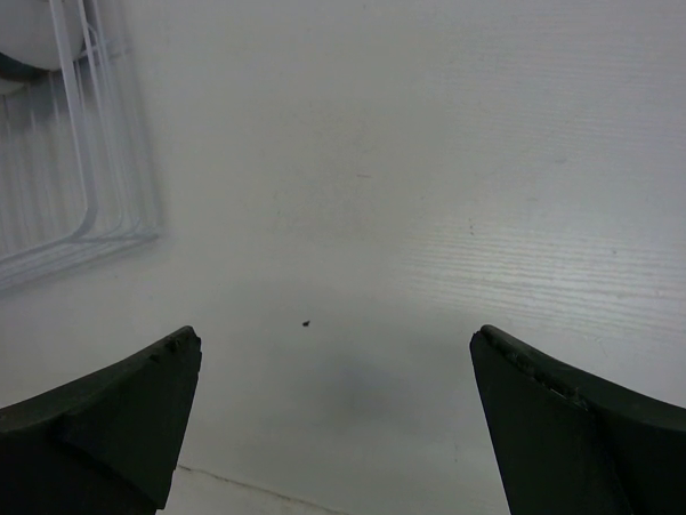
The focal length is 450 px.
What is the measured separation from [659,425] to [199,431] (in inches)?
15.05

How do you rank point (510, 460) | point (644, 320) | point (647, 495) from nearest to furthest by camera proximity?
point (647, 495), point (510, 460), point (644, 320)

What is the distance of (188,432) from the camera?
386mm

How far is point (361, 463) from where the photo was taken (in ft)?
1.138

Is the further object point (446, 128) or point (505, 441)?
point (446, 128)

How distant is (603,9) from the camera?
33.0 cm

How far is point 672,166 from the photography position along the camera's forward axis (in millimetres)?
310

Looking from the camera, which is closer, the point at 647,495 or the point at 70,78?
the point at 647,495

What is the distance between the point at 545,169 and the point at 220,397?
0.318 meters

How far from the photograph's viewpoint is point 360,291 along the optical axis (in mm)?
358

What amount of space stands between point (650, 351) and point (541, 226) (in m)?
0.111

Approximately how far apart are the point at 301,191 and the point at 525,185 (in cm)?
17.5

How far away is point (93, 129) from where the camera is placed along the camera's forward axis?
439 millimetres

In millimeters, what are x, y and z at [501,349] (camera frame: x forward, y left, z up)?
(121, -43, -25)

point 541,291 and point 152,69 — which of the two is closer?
point 541,291

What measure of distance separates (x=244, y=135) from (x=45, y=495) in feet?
1.177

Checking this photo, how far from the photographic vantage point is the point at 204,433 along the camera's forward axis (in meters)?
0.382

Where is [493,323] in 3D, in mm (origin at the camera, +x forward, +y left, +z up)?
(331, -111, -49)

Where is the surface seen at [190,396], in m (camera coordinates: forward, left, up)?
(0.139, 0.048, -0.043)

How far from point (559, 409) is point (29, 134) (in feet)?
1.791

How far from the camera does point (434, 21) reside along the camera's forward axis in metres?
0.361

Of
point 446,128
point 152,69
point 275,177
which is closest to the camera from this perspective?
point 446,128

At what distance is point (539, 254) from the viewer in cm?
32.7
